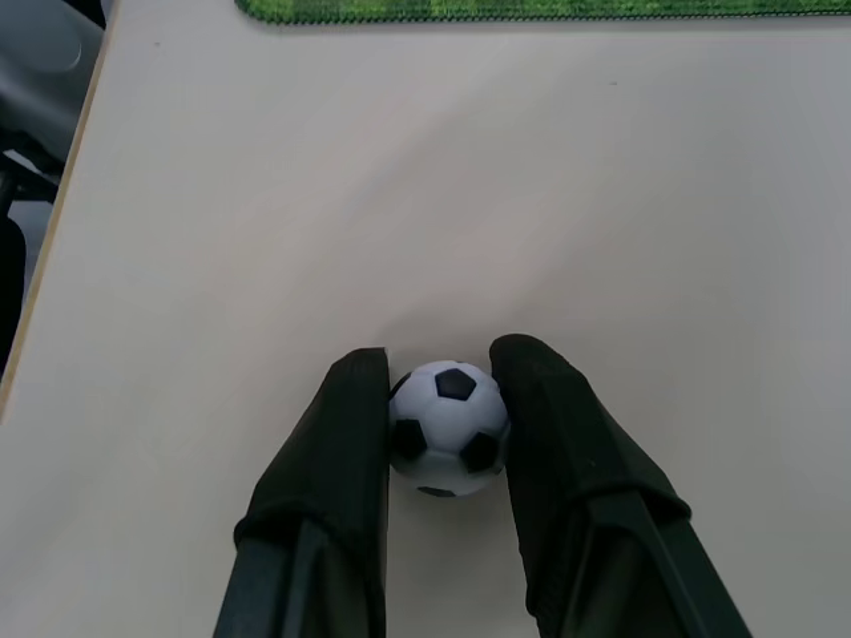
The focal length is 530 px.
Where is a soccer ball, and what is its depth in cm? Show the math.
Pixel: (447, 425)
Endpoints: (450, 360), (450, 496)
Span in pixels = 496 - 360 = 136 px
Physical span: about 2.1 cm
Depth = focal length * physical span / span in pixels = 530 * 2.1 / 136 = 8.2 cm
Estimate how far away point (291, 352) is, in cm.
10.3
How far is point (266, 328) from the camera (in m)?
0.105
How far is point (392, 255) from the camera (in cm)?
11.1
